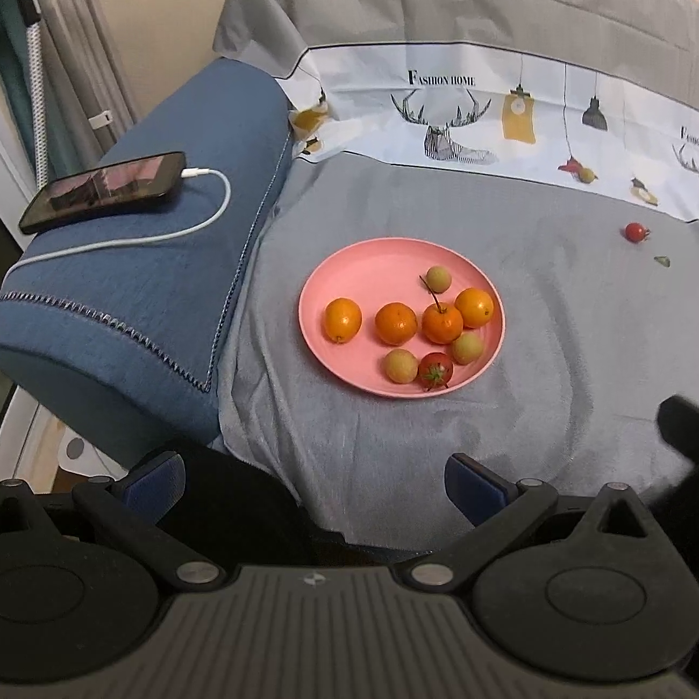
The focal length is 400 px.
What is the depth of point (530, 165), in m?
0.540
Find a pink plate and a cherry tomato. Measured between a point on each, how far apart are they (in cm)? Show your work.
Pink plate: pixel (374, 272), depth ≈ 42.1 cm
Cherry tomato: pixel (634, 232), depth ≈ 42.0 cm
Difference across the image ≈ 40.5 cm
Depth difference = 42.1 - 42.0 = 0.1 cm
Total distance = √(difference across the image² + depth difference²) = √(40.5² + 0.1²) = 40.5 cm
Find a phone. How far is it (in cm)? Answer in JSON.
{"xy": [132, 185], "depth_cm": 29.2}
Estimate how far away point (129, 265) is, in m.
0.269
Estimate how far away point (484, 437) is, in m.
0.314
